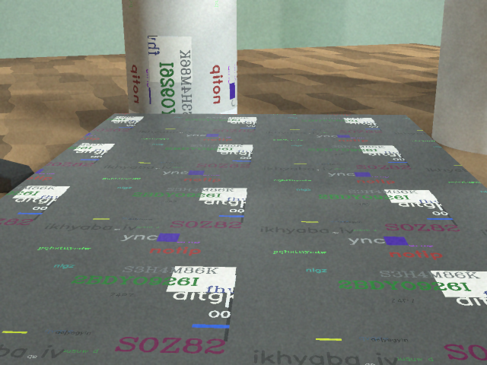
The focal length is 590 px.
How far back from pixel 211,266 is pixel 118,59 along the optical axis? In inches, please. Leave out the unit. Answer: 22.2
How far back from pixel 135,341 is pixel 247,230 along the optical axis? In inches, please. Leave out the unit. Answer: 1.8
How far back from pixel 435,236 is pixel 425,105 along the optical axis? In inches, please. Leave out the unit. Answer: 10.2
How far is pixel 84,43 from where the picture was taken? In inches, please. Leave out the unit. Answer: 133.2
